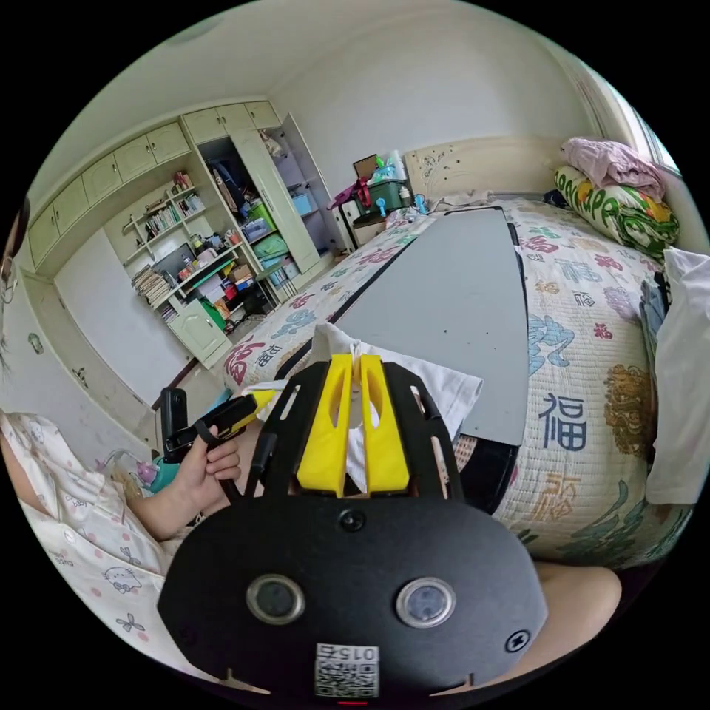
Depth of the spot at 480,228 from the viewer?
The spot at 480,228 sits about 1.32 m away.
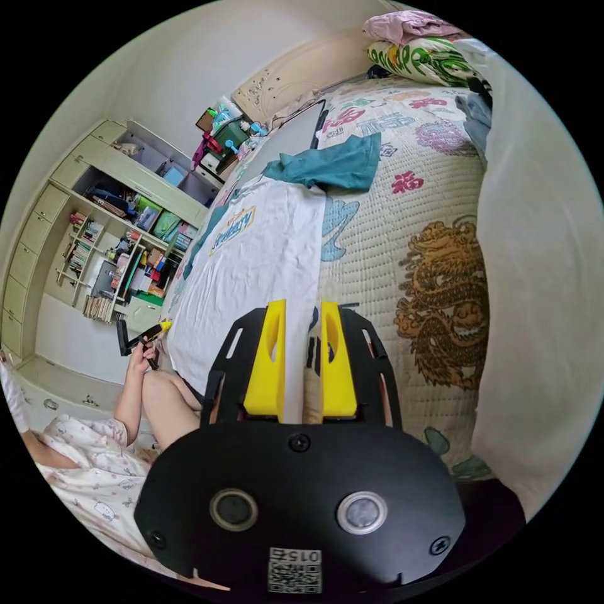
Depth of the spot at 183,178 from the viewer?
The spot at 183,178 sits about 3.49 m away.
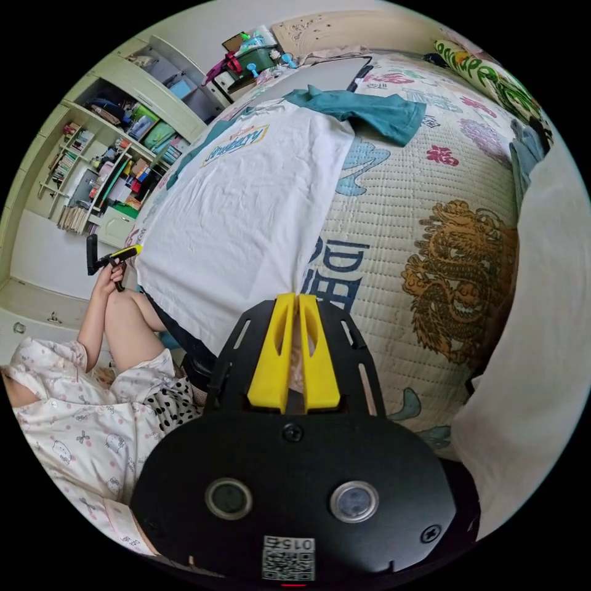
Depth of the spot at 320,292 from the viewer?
The spot at 320,292 sits about 0.29 m away.
